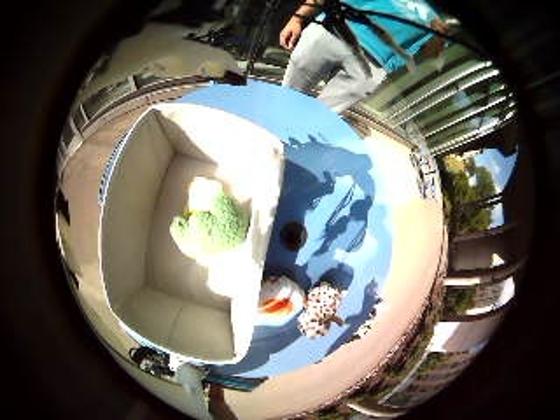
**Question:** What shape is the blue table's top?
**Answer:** Round

**Question:** Tell me which of the blue tabletop at 336,132 and point 282,100 is more distant from the lens. Answer in a sentence.
**Answer:** My answer is the blue tabletop at 336,132.

**Question:** Tell me how much more distant point 301,231 is than point 235,203. In mm, please. Tell me briefly.
**Answer:** 121 mm more distance.

**Question:** So is point 314,174 further from the camera than 500 mm, would you say? Return a boolean.
**Answer:** False

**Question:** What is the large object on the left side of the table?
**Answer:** An open, pale box

**Question:** Can you measure point 301,231 to the blue tabletop at 336,132 in mm? Tell me briefly.
**Answer:** 401 mm or so.

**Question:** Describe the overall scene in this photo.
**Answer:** A fisheye view looks down on a sunlit blue table outdoors, with an open pale box holding a green, bumpy item. Beside the box are a whitish item with an orange-red part and a spotted white and dark item. A person in a teal top and light grey pants is near the table, with greenery off to the right.

